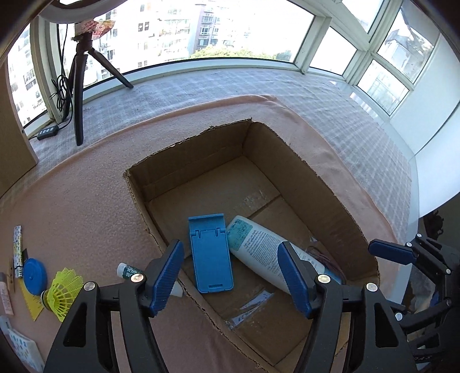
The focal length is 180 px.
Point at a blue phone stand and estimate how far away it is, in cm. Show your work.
Pixel: (211, 252)
Edges: (192, 256), (229, 251)
Span in pixels = sqrt((229 - 192)^2 + (256 - 251)^2) = 37 px
True span ≈ 3.6 cm
Depth = focal length * true span / span in pixels = 180 * 3.6 / 37 = 17.5 cm
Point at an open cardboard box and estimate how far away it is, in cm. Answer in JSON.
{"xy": [290, 151], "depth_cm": 19.5}
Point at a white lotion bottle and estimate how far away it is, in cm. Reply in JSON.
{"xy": [264, 252], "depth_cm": 16.3}
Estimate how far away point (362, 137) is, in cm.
44.0
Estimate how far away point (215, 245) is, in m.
0.166
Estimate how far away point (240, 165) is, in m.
0.241
